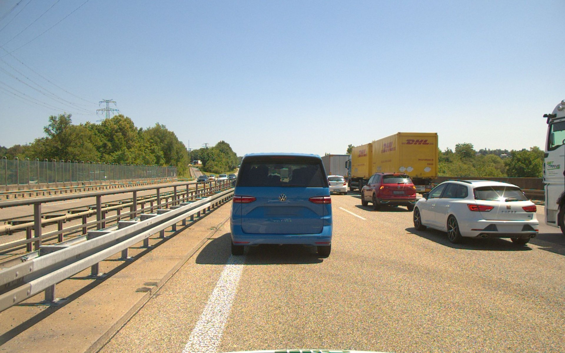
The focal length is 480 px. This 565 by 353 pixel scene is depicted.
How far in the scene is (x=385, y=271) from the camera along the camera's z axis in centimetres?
757

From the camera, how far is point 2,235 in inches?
313

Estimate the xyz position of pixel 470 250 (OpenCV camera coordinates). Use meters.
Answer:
(3.84, 1.53, 9.94)

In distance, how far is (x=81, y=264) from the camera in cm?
508

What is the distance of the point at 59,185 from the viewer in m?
53.5

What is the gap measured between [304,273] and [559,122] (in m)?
9.13

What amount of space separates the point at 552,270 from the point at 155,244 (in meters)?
7.22

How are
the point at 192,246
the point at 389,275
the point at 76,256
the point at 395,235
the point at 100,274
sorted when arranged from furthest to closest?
the point at 395,235 > the point at 192,246 > the point at 389,275 > the point at 100,274 > the point at 76,256

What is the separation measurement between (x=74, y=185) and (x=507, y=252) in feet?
186

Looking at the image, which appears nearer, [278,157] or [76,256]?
[76,256]

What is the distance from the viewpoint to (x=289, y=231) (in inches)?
329

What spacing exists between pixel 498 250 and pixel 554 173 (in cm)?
428

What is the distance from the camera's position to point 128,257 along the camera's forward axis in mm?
7919

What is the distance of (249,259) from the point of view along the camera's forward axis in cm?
849

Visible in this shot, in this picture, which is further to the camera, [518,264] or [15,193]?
[15,193]

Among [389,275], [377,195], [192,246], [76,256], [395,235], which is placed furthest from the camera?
[377,195]

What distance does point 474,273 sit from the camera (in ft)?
24.6

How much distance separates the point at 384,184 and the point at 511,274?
13492 mm

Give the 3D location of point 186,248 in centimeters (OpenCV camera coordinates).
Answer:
(-194, 138, 917)

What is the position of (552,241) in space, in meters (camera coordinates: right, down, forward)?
(6.34, 1.55, 11.37)

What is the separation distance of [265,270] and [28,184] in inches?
1833

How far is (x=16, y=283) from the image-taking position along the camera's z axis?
3823mm
